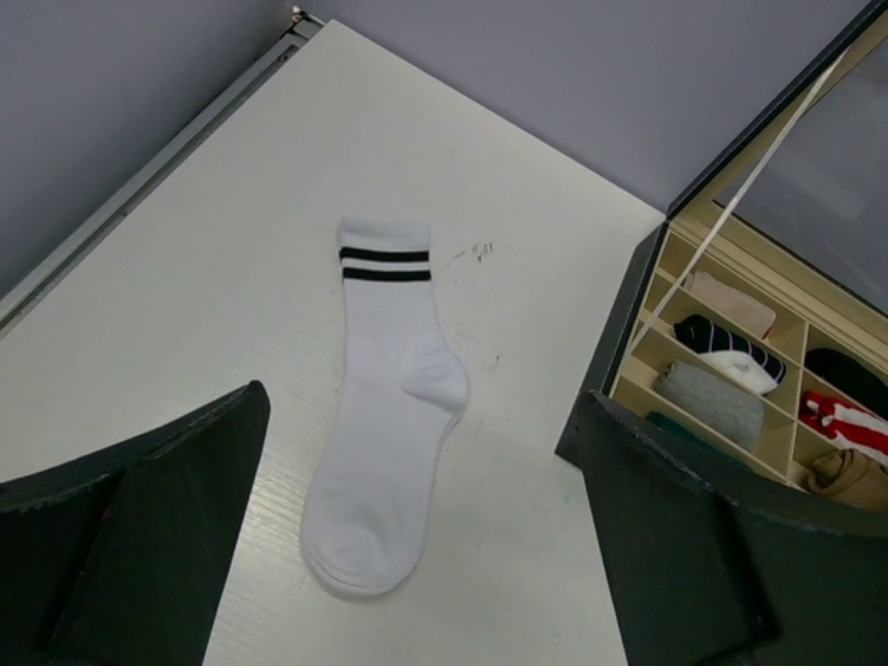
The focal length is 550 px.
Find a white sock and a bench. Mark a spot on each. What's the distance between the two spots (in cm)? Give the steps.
White sock: at (389, 458), depth: about 37.6 cm
Bench: at (208, 278), depth: about 39.7 cm
Difference in the image plane: about 18.5 cm
Depth difference = 39.7 - 37.6 = 2.1 cm
Straight-line distance = sqrt(difference in the image plane^2 + depth difference^2) = sqrt(18.5^2 + 2.1^2) = 18.6 cm
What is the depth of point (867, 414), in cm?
46.8
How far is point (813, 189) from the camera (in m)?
0.469
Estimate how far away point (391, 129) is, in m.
0.510
